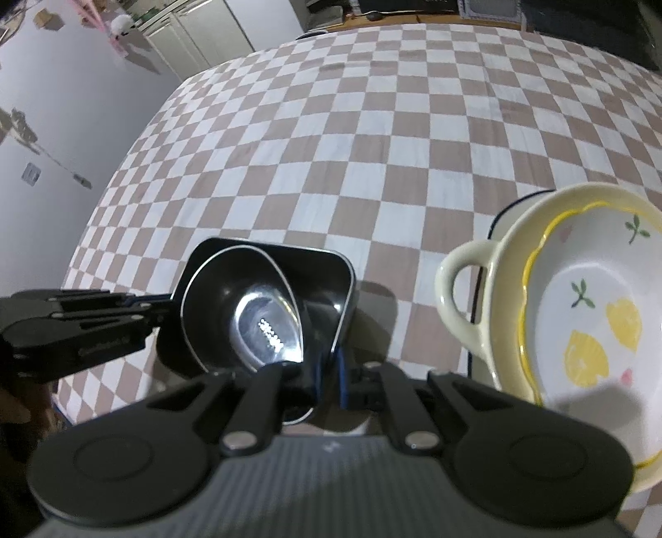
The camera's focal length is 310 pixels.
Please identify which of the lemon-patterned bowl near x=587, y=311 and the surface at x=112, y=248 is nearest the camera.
Looks like the lemon-patterned bowl near x=587, y=311.

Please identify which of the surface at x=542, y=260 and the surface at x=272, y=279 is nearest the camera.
Looks like the surface at x=542, y=260.

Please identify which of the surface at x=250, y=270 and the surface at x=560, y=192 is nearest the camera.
Looks like the surface at x=560, y=192.

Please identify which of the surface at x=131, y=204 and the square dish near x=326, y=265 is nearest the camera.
Looks like the square dish near x=326, y=265.

